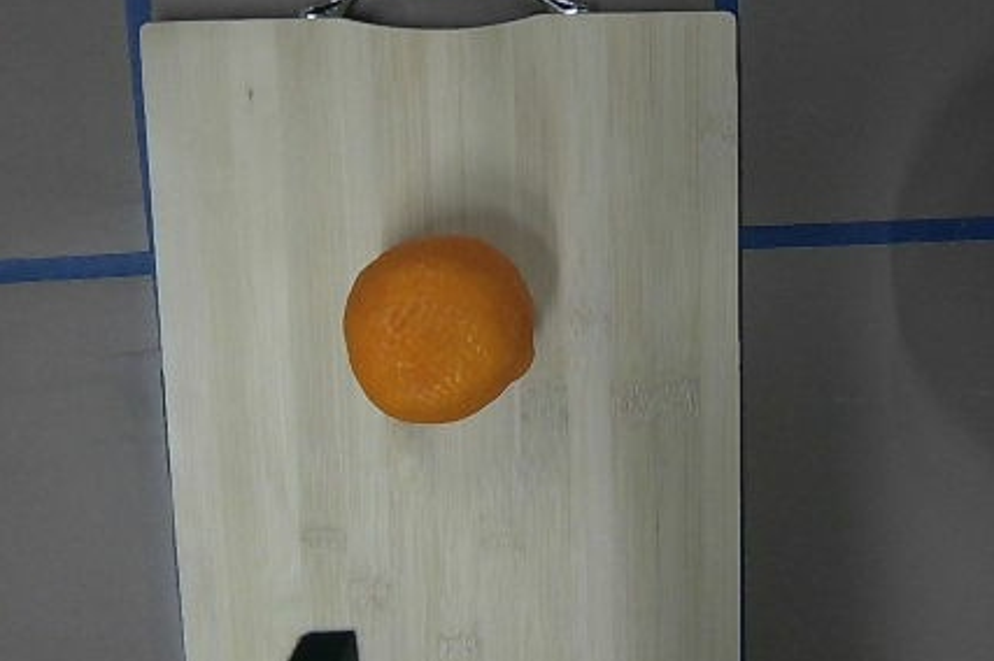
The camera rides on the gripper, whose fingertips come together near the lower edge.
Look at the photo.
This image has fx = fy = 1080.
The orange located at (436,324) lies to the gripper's left.
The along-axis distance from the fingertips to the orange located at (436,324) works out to 23.1 cm.
